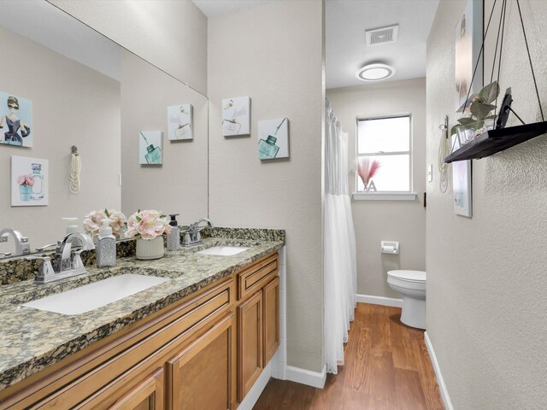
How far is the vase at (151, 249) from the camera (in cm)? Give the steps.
Opposite edges: (135, 247), (164, 247)
Actual size ≈ 14.3 cm
Size in the image = 164 - 135 = 29 px
Focal length ≈ 300 px
Distance from the camera = focal length · actual size / size in the image = 300 · 14.3 / 29 = 147.9 cm
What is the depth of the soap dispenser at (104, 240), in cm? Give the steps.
Opposite edges: (106, 218), (106, 267)
Actual size ≈ 21.7 cm
Size in the image = 267 - 218 = 49 px
Distance from the camera = focal length · actual size / size in the image = 300 · 21.7 / 49 = 132.9 cm
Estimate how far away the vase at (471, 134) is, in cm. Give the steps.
Opposite edges: (455, 139), (494, 119)
Actual size ≈ 14.2 cm
Size in the image = √((494 - 455)² + (139 - 119)²) = 44 px
Distance from the camera = focal length · actual size / size in the image = 300 · 14.2 / 44 = 96.8 cm
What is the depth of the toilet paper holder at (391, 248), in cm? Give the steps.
Opposite edges: (380, 247), (399, 247)
Actual size ≈ 20.7 cm
Size in the image = 399 - 380 = 19 px
Distance from the camera = focal length · actual size / size in the image = 300 · 20.7 / 19 = 326.8 cm
